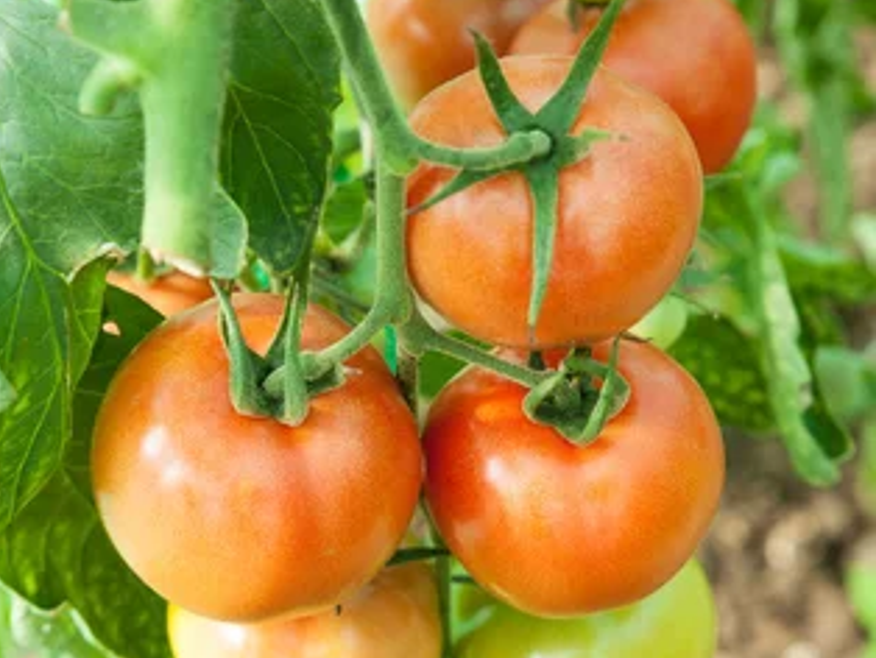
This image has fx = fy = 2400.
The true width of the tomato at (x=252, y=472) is 6.6 cm.
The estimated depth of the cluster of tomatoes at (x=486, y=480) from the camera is 50.9 cm.
